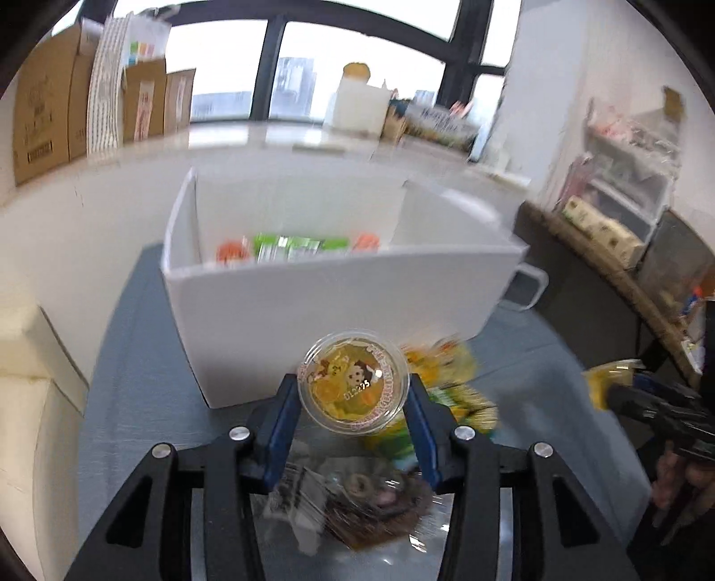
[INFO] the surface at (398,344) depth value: 8.8 inches
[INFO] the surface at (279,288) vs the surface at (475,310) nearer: the surface at (279,288)
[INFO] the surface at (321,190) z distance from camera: 12.3 inches
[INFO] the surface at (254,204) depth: 11.3 inches
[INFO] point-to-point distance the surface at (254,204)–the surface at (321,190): 3.3 inches
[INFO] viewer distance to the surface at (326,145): 16.0 inches
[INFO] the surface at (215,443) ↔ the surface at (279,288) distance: 3.2 inches
